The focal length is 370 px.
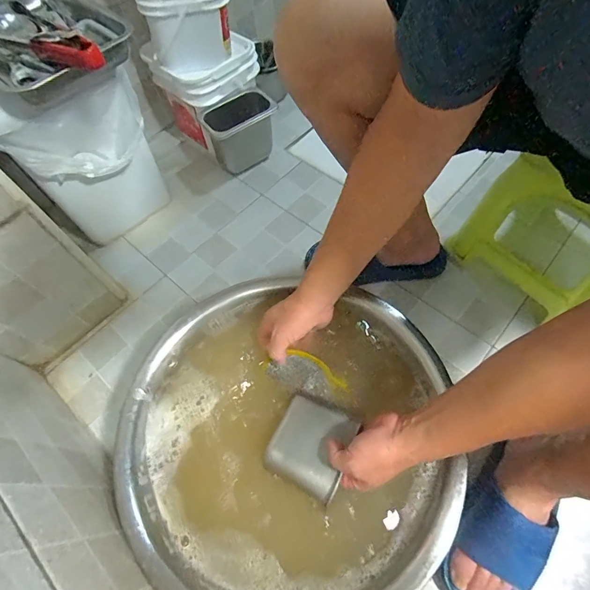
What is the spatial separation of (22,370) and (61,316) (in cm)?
10.9

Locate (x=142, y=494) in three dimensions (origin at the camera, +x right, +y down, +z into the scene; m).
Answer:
(-0.194, 0.254, 0.469)

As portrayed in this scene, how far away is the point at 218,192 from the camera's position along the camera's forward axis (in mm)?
878

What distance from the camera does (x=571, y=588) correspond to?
20.30 inches

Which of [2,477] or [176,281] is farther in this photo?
[176,281]

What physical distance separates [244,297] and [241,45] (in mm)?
603

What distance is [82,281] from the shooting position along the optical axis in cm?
64.1

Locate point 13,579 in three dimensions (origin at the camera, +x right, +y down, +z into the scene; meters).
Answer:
(-0.214, 0.216, 0.279)

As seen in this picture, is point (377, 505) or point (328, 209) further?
point (328, 209)

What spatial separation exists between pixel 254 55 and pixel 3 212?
2.086 feet

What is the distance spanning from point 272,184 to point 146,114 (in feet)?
1.229

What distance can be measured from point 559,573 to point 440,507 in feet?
0.847

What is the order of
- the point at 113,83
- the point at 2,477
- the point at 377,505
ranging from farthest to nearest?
the point at 113,83 → the point at 377,505 → the point at 2,477

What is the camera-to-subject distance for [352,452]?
16.88 inches

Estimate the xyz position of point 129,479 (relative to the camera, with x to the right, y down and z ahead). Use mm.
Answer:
(-210, 234, 467)

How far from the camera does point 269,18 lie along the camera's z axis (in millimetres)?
1046

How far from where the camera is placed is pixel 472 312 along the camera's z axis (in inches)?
27.98

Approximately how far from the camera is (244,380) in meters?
0.546

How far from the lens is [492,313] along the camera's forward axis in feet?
2.292

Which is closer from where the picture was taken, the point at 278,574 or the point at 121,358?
the point at 278,574

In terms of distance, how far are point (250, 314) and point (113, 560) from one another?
0.346m

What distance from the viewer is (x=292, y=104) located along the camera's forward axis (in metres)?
1.001

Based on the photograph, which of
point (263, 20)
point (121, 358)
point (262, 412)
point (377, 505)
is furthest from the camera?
point (263, 20)
